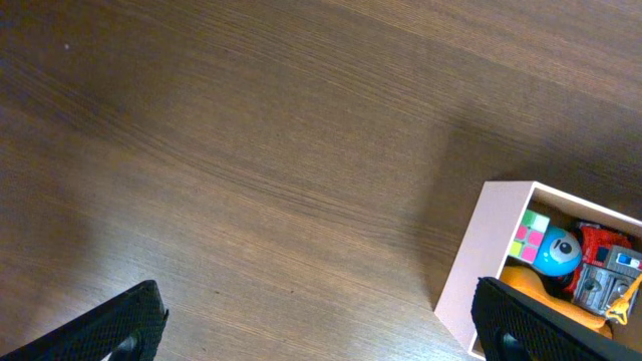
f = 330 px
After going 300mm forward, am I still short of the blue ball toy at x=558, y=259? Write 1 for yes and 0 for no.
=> 0
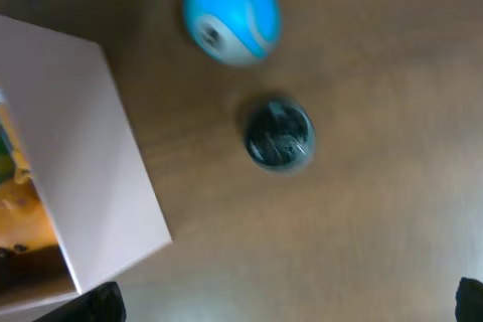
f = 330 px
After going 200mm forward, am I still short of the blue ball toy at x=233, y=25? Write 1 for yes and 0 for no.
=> 0
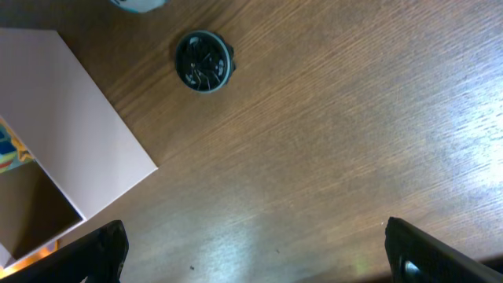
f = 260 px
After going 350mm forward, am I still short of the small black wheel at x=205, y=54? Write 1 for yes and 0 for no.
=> 0
